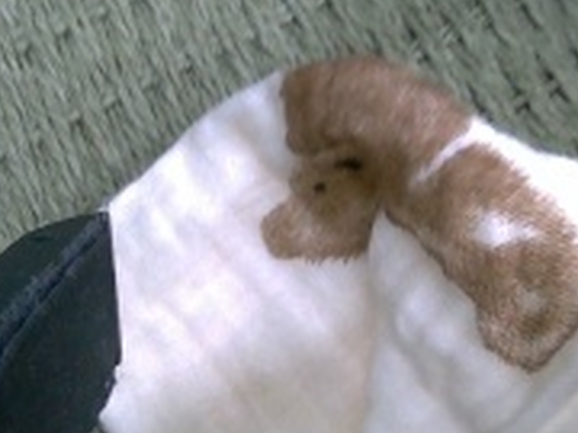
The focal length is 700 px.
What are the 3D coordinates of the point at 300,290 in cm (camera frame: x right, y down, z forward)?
(0.3, 1.6, 15.3)

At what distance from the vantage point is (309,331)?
149 millimetres

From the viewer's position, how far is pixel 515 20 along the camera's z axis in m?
0.185

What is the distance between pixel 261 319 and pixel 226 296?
0.034 ft

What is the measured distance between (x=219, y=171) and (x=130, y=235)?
2.6 centimetres

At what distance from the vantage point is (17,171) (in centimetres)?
17.6

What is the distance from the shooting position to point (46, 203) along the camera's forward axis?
0.173m

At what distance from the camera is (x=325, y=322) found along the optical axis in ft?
0.488

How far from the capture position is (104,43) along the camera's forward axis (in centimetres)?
18.5

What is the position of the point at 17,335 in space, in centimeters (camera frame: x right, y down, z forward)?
(-2.7, 1.2, 7.1)

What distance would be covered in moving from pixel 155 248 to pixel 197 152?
25 millimetres

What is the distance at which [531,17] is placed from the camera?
0.609 feet

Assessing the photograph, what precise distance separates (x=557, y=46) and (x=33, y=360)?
159 millimetres

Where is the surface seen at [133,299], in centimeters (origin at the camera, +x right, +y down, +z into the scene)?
(-3.6, 1.9, 16.3)

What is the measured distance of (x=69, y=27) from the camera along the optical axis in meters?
0.187

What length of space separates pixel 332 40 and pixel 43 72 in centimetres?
7.6

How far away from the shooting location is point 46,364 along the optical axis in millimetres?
77
